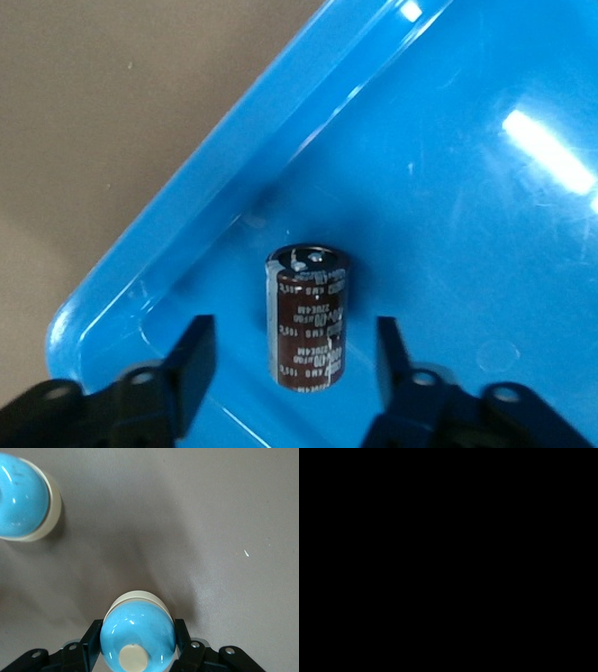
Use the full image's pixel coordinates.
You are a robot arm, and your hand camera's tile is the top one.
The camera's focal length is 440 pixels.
The off-center distance of the small dark-brown cylindrical electrolytic capacitor at <307, 316> from the gripper centerline is 0.2 in right.
